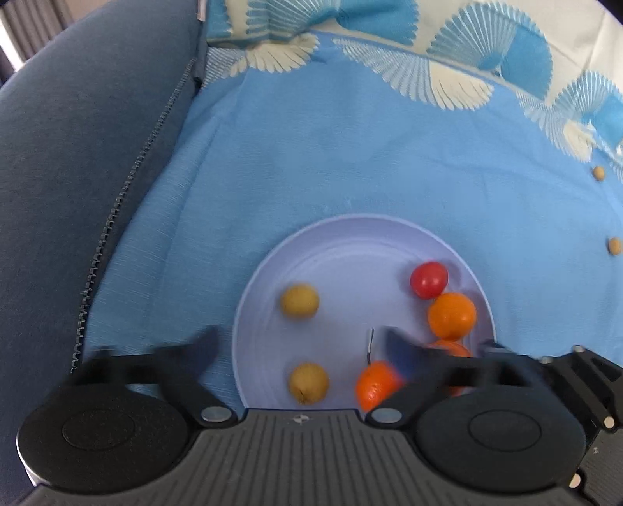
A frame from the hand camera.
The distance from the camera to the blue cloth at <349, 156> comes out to 266 mm.
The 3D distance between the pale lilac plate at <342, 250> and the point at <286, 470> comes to 181 mm.
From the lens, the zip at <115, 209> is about 203 mm away.
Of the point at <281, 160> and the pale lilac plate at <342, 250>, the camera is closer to the pale lilac plate at <342, 250>.
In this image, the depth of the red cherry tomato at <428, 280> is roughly 196 mm.
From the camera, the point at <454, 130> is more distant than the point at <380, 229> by 76 mm.
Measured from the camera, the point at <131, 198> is 217 mm away.
